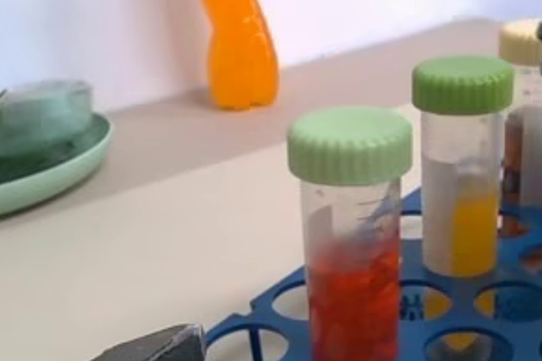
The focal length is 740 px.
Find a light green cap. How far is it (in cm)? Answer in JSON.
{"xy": [345, 144], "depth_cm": 18.7}
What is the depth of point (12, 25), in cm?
58.9
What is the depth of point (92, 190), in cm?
50.6
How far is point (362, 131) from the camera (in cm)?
19.2
